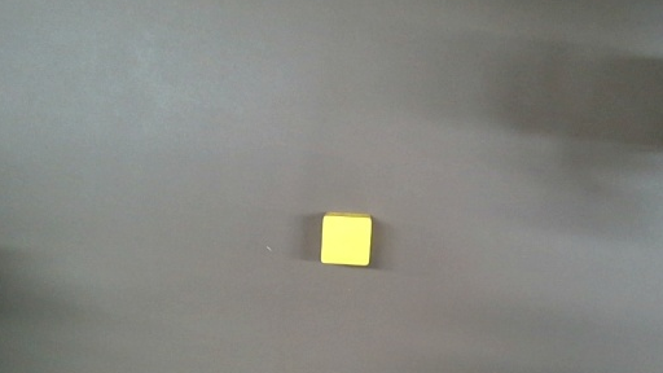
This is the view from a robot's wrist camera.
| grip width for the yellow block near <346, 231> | 4.9 centimeters |
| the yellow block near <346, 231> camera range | 51.3 centimeters |
